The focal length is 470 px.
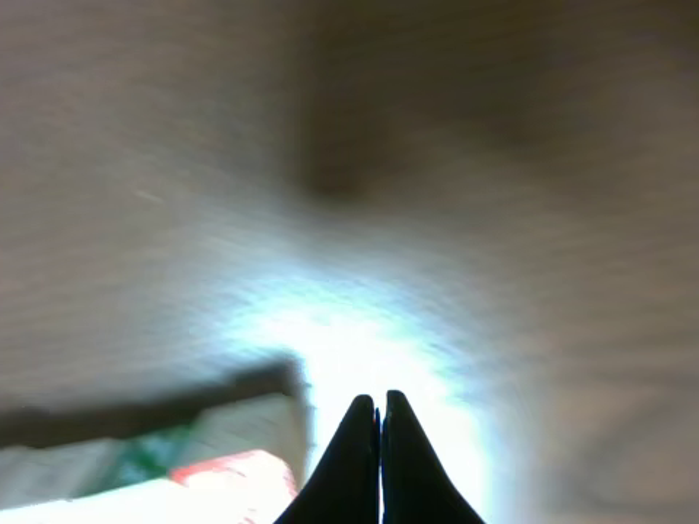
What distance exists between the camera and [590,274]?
144mm

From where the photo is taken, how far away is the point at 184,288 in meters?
0.150

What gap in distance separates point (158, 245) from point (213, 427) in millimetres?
61

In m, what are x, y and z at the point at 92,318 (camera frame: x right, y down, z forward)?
(-0.081, 0.018, 0.153)

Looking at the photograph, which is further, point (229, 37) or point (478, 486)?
point (478, 486)

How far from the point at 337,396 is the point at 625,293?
99 millimetres

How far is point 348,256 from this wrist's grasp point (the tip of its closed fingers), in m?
0.062

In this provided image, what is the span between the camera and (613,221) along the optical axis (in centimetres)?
14.0

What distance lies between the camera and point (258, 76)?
5.28 inches

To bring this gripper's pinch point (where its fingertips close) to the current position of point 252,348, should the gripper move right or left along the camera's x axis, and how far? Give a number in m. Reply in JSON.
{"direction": "left", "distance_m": 0.035}

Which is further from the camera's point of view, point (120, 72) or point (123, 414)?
point (123, 414)

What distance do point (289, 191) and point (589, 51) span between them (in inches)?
3.72

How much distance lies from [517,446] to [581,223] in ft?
0.259

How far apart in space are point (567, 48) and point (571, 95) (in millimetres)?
13

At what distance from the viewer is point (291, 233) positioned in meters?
0.145

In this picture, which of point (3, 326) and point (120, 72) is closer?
point (120, 72)

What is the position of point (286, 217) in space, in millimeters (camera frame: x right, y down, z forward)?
(-19, -13, 143)

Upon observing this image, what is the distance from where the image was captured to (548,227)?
0.464 feet

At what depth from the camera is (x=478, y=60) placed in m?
0.131

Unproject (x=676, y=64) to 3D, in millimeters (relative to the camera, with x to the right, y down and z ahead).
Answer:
(93, -56, 129)

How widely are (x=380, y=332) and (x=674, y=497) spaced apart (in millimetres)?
124

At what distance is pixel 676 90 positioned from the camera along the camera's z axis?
0.131 m

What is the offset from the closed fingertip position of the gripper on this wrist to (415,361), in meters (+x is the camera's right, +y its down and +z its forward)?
(0.017, -0.002, 0.059)

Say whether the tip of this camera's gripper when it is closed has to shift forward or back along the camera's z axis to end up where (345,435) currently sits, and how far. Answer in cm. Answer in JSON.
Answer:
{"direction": "back", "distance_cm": 2.1}

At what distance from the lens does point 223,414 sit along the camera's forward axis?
159mm
